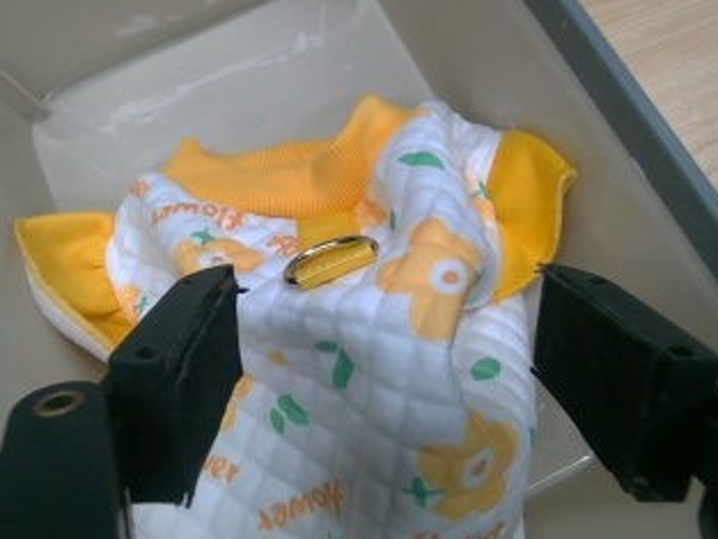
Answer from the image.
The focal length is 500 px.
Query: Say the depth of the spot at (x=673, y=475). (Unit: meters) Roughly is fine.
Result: approx. 0.07 meters
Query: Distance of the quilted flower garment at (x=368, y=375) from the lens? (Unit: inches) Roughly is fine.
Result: approx. 4 inches
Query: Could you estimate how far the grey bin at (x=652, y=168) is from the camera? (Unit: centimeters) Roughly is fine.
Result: approx. 13 centimeters
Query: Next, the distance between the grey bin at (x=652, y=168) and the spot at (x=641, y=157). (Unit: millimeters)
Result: approx. 4 millimeters
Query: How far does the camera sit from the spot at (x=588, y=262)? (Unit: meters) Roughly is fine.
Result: approx. 0.17 meters
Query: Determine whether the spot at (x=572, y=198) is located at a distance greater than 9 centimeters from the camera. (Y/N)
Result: Y
